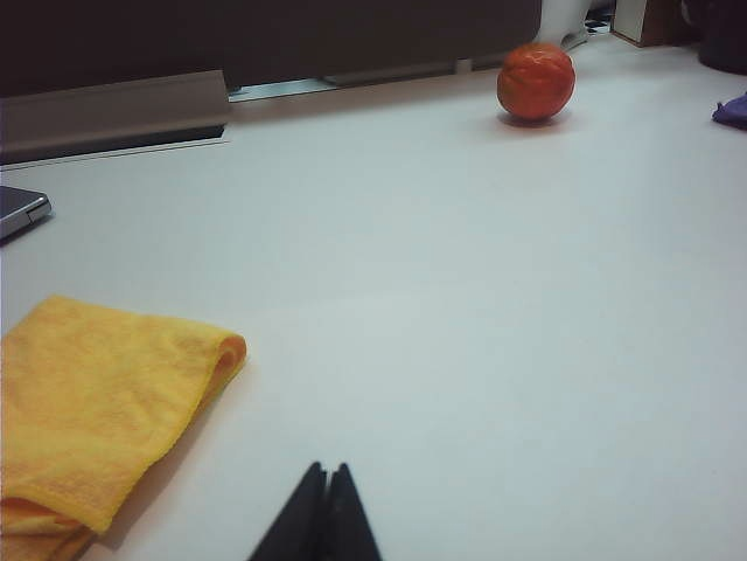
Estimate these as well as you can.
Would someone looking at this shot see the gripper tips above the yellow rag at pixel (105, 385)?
no
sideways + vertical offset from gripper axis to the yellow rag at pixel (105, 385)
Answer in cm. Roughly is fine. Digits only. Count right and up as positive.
-14, -11
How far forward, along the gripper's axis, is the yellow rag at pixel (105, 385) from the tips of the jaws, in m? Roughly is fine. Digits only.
0.15
